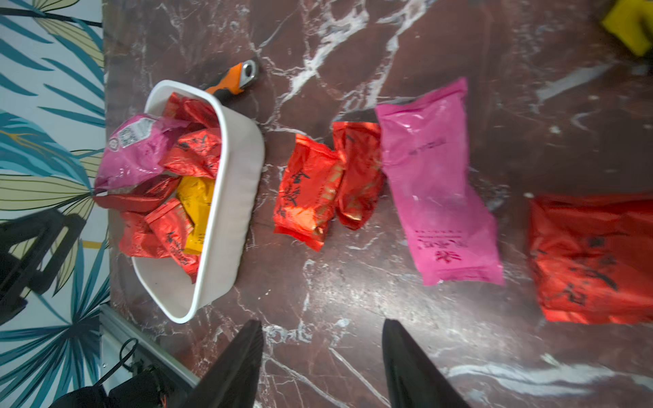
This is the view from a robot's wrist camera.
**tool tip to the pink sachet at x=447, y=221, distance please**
9.8cm

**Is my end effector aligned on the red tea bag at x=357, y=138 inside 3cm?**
no

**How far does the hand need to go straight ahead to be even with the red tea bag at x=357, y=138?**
12.3cm

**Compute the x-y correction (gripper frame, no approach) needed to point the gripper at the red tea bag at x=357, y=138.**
right by 2.8cm, up by 4.8cm

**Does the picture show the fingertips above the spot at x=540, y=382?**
yes

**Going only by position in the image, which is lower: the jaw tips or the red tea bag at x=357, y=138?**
the jaw tips

